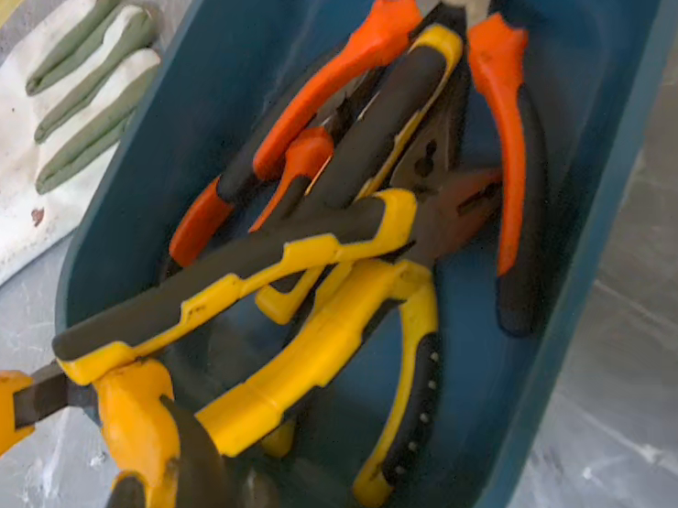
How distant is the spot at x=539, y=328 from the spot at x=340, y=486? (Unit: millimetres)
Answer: The spot at x=539, y=328 lies at a distance from the spot at x=340, y=486 of about 87 mm.
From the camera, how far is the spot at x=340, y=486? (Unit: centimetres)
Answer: The range from the camera to the spot at x=340, y=486 is 24.7 cm.
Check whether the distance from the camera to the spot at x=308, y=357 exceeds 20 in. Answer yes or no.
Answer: No.
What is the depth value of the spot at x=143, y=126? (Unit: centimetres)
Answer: In camera coordinates, the spot at x=143, y=126 has a depth of 24.0 cm.
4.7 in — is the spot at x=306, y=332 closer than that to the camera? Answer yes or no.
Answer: No.
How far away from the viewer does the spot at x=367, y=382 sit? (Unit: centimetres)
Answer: The camera sees the spot at x=367, y=382 at a depth of 25.5 cm.
